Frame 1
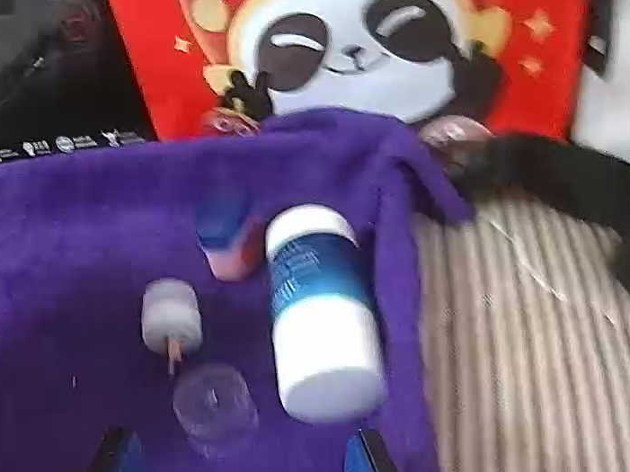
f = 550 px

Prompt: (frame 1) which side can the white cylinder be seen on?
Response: Left.

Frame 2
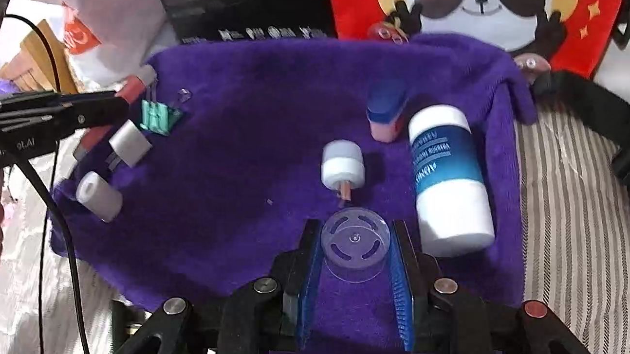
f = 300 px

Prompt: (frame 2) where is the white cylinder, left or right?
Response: Right.

